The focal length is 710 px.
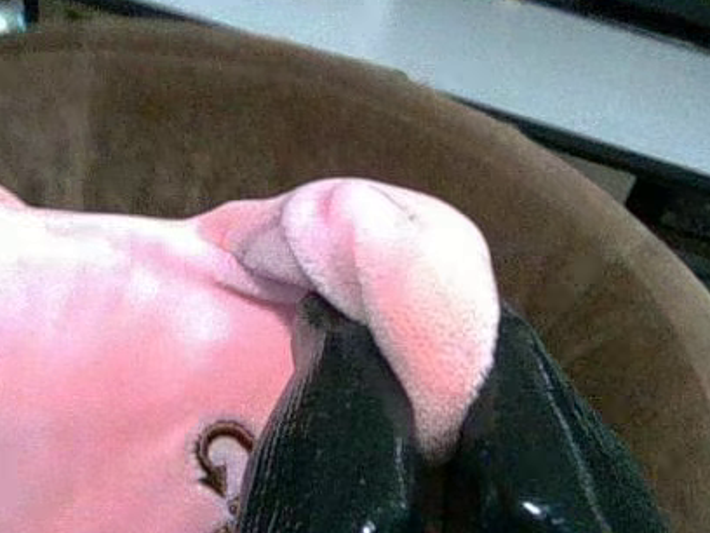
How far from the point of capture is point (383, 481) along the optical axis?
61mm

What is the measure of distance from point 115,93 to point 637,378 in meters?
0.463

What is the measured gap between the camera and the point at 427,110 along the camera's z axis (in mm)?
595

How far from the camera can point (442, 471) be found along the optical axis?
7.0 centimetres

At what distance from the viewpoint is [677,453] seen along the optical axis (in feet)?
1.442

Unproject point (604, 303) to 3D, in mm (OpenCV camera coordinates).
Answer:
(181, 27, 513)

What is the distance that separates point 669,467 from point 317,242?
42.8cm

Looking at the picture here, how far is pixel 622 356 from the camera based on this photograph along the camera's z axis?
0.490m

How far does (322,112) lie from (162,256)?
485 millimetres

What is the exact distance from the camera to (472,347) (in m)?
0.069

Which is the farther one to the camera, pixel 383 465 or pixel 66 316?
pixel 66 316

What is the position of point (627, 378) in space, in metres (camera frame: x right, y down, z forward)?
(0.185, 0.076, 0.480)

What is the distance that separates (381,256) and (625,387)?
0.449 meters

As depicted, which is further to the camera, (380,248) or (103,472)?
(103,472)

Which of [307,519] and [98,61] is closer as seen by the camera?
[307,519]

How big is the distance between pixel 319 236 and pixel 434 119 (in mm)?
527

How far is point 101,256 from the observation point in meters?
0.119

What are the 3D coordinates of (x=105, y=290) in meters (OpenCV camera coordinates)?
(-0.041, 0.004, 0.115)

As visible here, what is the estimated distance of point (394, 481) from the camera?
6.1 cm

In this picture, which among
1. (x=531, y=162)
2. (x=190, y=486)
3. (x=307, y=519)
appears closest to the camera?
(x=307, y=519)

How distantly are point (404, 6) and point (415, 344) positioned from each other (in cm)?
90.7

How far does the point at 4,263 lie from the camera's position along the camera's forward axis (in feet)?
0.393

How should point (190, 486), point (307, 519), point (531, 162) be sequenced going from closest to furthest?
point (307, 519)
point (190, 486)
point (531, 162)
